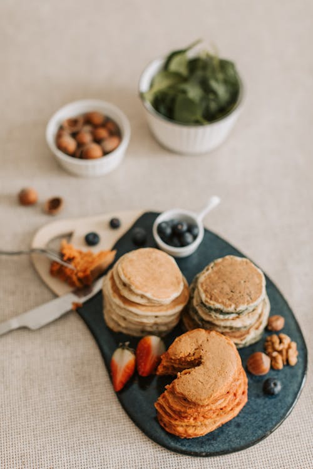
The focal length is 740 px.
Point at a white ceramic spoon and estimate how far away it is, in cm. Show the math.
Pixel: (189, 220)
Edge pixels: (160, 248), (218, 197)
Apparent span = √((218 − 160)² + (248 − 197)²) = 77 px
True span ≈ 7.3 cm
Depth = focal length × true span / apparent span = 740 × 7.3 / 77 = 70.2 cm
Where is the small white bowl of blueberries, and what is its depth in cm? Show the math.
Pixel: (181, 229)
Edge pixels: (158, 246), (220, 200)
Apparent span = √((220 − 158)² + (246 − 200)²) = 77 px
True span ≈ 7.1 cm
Depth = focal length × true span / apparent span = 740 × 7.1 / 77 = 68.2 cm
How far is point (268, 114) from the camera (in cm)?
83.1
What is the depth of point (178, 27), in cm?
90.2
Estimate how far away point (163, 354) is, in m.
0.619
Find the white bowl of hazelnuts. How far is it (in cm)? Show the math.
Pixel: (88, 137)
Edge pixels: (46, 137), (129, 137)
Apparent span = 129 − 46 = 83 px
True span ≈ 8.6 cm
Depth = focal length × true span / apparent span = 740 × 8.6 / 83 = 76.7 cm
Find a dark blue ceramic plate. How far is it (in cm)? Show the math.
Pixel: (153, 387)
Edge pixels: (115, 246), (265, 436)
Apparent span = √((265 − 115)² + (436 − 246)²) = 242 px
True span ≈ 20.3 cm
Depth = focal length × true span / apparent span = 740 × 20.3 / 242 = 62.1 cm
